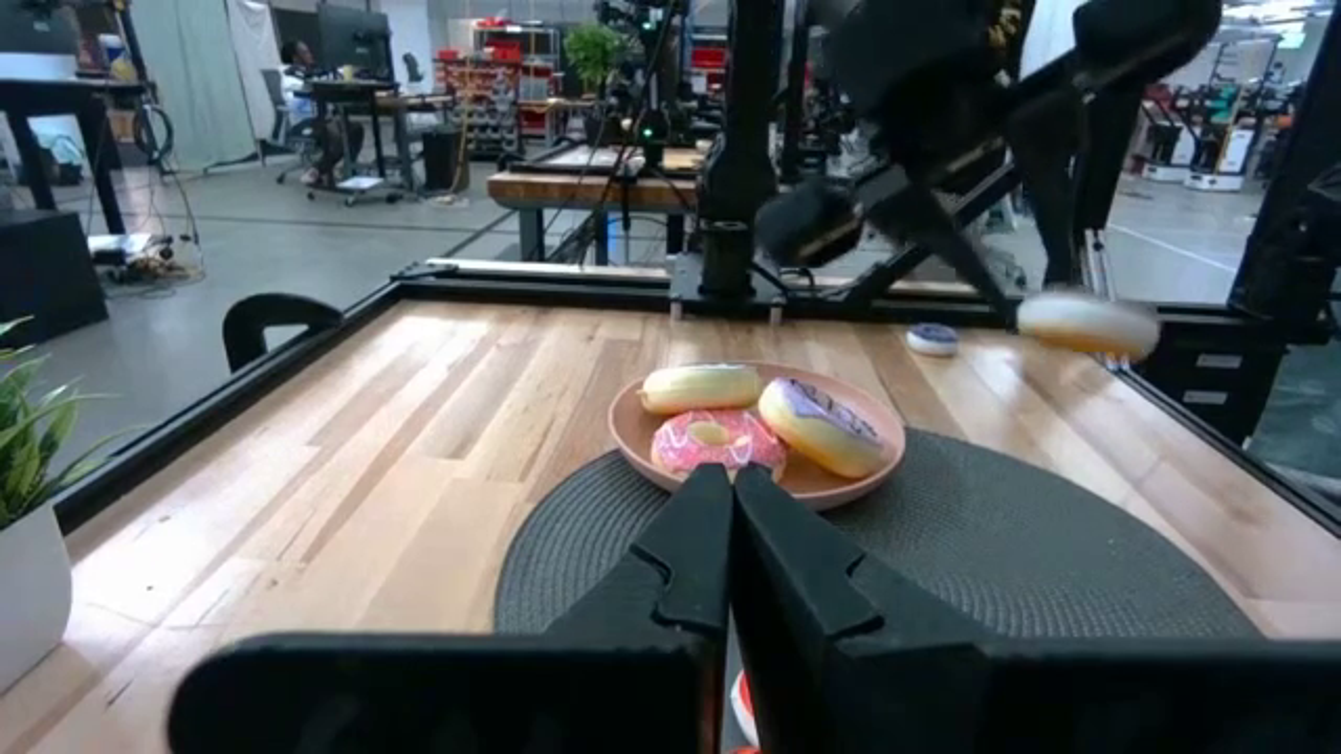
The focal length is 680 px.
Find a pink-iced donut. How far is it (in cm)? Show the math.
Pixel: (723, 436)
Edge pixels: (654, 440), (782, 445)
Apparent size = √((782 − 654)² + (445 − 440)²) = 128 px
Actual size ≈ 7.6 cm
Distance from the camera = focal length × actual size / apparent size = 680 × 7.6 / 128 = 40.4 cm
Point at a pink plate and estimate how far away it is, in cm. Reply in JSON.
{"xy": [822, 491], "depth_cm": 39.9}
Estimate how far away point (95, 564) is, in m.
0.34
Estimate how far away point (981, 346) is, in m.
0.68
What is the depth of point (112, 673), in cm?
27.4
